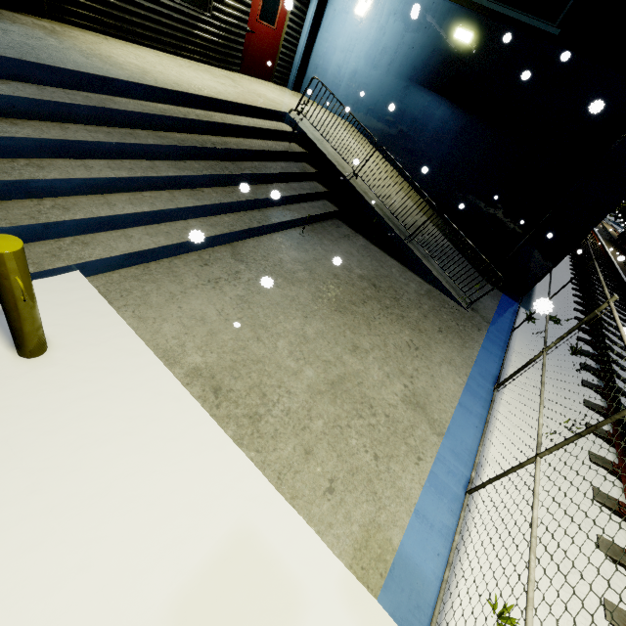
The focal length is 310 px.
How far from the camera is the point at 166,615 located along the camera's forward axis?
6.55ft

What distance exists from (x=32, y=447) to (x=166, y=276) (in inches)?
98.7

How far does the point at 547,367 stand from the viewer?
6723mm

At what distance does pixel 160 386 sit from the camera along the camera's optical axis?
10.0ft

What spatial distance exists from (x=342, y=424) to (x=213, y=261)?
10.3 ft

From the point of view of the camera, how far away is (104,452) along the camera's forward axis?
2.49 m

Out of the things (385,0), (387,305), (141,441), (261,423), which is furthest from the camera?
(385,0)

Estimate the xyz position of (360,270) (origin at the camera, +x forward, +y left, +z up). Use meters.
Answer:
(6.61, -1.00, 0.90)

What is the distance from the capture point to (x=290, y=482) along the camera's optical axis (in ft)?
9.86

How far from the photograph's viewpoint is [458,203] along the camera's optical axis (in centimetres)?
959

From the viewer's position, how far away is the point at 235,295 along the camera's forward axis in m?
4.59

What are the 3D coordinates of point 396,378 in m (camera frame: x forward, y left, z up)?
(4.63, -1.24, -0.96)

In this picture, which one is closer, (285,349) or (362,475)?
(362,475)

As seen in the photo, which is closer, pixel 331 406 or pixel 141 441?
pixel 141 441

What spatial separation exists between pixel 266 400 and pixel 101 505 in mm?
1675

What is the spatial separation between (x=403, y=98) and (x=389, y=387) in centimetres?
919

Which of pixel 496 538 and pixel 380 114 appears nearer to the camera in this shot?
pixel 496 538

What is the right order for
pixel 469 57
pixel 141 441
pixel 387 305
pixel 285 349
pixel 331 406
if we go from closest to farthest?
1. pixel 141 441
2. pixel 331 406
3. pixel 285 349
4. pixel 387 305
5. pixel 469 57

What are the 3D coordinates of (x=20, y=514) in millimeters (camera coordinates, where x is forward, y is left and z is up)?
(2082, 1949, -1344)

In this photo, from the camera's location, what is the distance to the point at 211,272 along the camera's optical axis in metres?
4.77

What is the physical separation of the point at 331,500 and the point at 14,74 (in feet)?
21.0

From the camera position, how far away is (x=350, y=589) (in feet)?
8.10

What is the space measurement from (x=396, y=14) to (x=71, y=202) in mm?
10100
